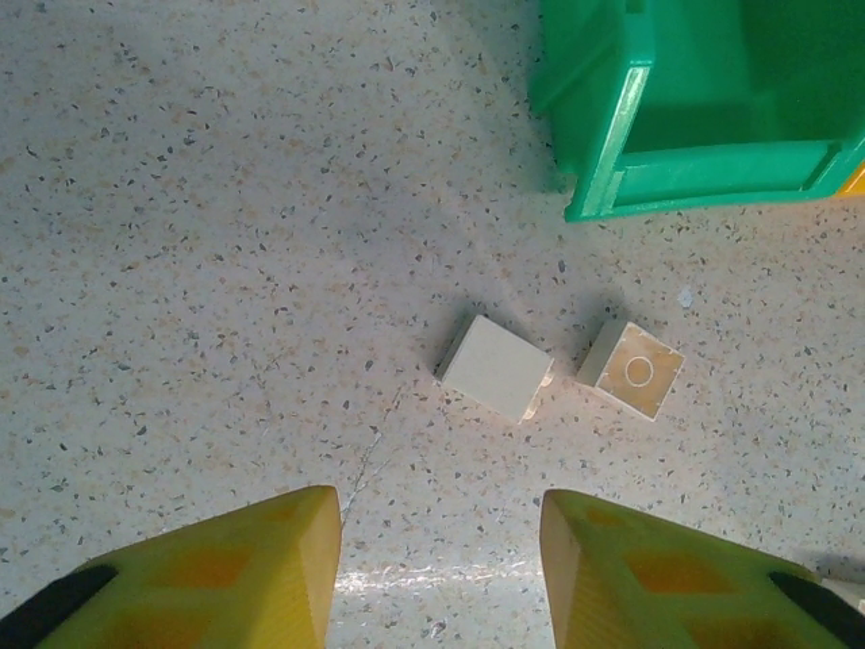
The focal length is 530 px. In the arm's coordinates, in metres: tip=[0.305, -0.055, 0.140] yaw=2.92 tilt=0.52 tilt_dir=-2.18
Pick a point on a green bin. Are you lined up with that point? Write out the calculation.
Green bin: pixel (680, 104)
Spot straight below the gripper: (375, 408)
Offset right in the image ≈ 0.139 m
Offset up in the image ≈ 0.136 m
Image right, in the arm's axes = (cos(yaw), sin(yaw)) = (cos(2.92), sin(2.92)) = (-0.976, 0.220)
Image up, in the arm's axes = (-sin(yaw), cos(yaw)) = (-0.220, -0.976)
Move = offset right * image right + offset up * image up = 0.139 * (-0.976, 0.220) + 0.136 * (-0.220, -0.976) = (-0.166, -0.102) m
Target = tip + move = (0.305, -0.055) + (-0.166, -0.102) = (0.139, -0.157) m
Distance to move = sqrt((-0.166)^2 + (-0.102)^2) = 0.195 m
Lined up (within 0.02 m)? 0.195 >= 0.02, so no
